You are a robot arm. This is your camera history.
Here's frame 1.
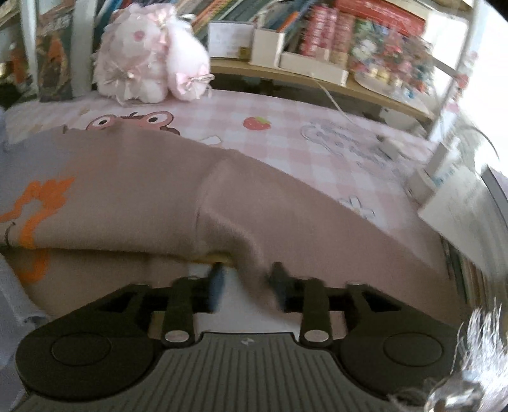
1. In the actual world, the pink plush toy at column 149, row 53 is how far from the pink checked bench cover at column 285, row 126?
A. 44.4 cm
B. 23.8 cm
B
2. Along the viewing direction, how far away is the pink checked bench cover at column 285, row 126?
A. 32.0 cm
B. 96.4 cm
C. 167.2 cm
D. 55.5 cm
A
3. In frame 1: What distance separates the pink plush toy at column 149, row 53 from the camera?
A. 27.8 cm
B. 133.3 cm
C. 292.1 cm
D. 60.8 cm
A
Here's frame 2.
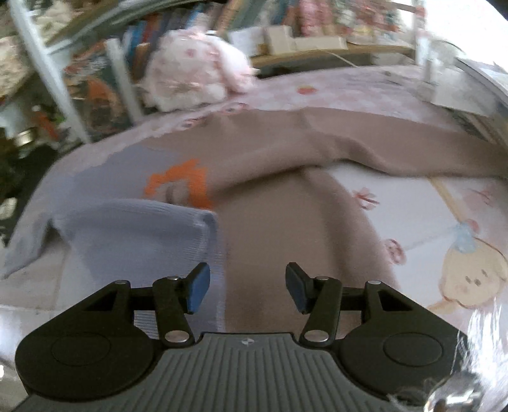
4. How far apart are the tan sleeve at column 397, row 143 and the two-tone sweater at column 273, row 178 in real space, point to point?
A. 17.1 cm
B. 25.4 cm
A
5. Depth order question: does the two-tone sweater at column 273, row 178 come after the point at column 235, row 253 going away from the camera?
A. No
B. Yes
B
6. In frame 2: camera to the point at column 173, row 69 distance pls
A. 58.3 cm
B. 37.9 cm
B
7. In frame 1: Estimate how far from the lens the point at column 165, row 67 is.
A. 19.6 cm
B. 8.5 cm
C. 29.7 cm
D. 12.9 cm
C
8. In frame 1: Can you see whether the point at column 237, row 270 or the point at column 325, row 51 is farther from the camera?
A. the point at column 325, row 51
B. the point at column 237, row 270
A
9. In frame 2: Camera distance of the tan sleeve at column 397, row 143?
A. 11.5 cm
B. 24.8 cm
B
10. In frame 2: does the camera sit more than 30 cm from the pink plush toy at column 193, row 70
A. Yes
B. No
A
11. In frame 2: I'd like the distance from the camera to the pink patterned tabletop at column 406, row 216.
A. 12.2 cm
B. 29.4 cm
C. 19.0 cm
C
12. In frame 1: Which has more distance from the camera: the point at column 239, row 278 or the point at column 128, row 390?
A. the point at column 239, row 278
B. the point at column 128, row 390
A
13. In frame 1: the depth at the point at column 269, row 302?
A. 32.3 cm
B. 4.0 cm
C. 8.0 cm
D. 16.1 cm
D
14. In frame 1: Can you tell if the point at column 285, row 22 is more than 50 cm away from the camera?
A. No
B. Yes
A
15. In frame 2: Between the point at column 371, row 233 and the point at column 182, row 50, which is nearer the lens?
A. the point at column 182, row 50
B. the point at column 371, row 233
B
